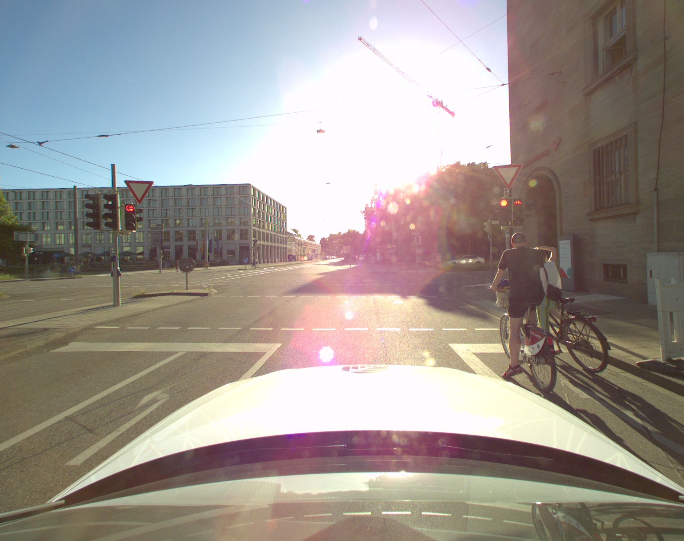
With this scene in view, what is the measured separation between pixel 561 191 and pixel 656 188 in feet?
12.0

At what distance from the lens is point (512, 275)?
357cm

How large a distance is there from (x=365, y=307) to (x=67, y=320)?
762 cm

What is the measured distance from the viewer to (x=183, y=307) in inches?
371

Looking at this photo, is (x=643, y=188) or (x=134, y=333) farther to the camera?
(x=643, y=188)

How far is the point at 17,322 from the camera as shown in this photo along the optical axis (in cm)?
767

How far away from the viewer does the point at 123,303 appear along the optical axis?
10212 mm

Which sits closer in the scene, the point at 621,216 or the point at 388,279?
the point at 621,216

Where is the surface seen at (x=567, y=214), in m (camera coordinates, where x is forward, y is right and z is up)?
(9.90, 8.27, 2.00)

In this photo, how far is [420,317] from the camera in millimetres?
7485

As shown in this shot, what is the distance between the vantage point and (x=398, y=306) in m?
9.10

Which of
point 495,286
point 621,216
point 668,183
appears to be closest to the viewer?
point 495,286

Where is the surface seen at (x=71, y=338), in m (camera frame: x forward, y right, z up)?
(6.12, -5.26, -1.29)

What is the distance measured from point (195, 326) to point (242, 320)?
1.02 m

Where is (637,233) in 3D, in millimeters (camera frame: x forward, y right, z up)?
(7269, 8058, 994)

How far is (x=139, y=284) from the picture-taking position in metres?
19.4

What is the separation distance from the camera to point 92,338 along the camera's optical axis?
20.0 feet

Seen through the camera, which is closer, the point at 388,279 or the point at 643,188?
the point at 643,188

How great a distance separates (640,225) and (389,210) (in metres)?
43.7

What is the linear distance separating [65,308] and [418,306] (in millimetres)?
11573

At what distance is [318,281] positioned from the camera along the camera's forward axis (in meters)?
17.9

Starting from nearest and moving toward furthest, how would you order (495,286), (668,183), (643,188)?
(495,286) < (668,183) < (643,188)

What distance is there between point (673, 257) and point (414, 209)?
40.2 m
